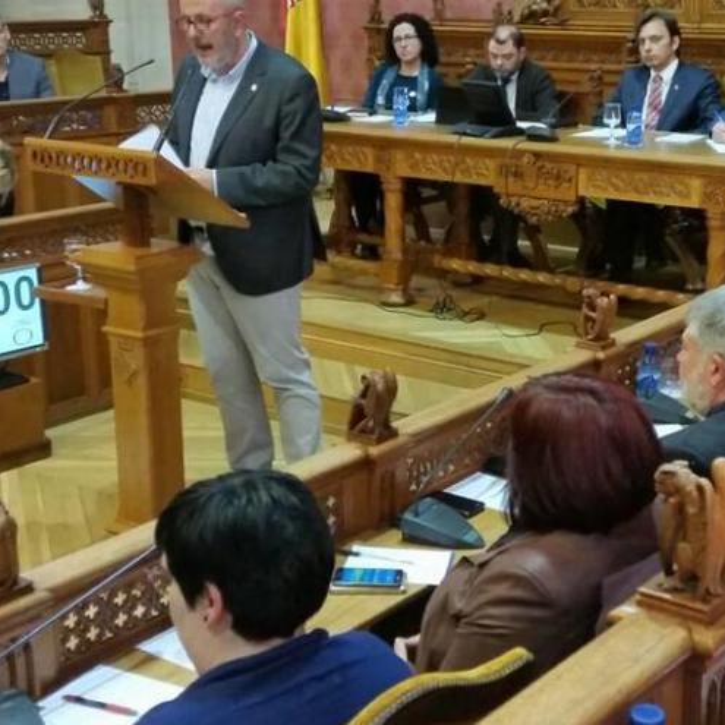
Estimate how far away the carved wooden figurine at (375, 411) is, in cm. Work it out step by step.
Edge pixels: (373, 370), (372, 444)
Actual size across the line of sight ≈ 14.5 cm
Size in the image = sqrt((373 - 372)^2 + (444 - 370)^2) = 74 px
Focal length ≈ 1400 px
Depth = focal length * actual size / size in the image = 1400 * 14.5 / 74 = 274.3 cm
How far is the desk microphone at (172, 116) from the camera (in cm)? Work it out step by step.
Edge pixels: (192, 59), (172, 150)
Actual size across the line of sight ≈ 23.0 cm
Size in the image = sqrt((192 - 172)^2 + (150 - 59)^2) = 93 px
Depth = focal length * actual size / size in the image = 1400 * 23.0 / 93 = 346.2 cm
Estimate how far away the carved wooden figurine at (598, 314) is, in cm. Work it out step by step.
Edge pixels: (600, 289), (596, 349)
Actual size across the line of sight ≈ 14.9 cm
Size in the image = sqrt((600 - 596)^2 + (349 - 289)^2) = 60 px
Depth = focal length * actual size / size in the image = 1400 * 14.9 / 60 = 347.7 cm
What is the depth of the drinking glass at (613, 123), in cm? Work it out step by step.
Edge pixels: (612, 102), (612, 144)
Actual size across the line of sight ≈ 17.3 cm
Size in the image = 144 - 102 = 42 px
Depth = focal length * actual size / size in the image = 1400 * 17.3 / 42 = 576.7 cm
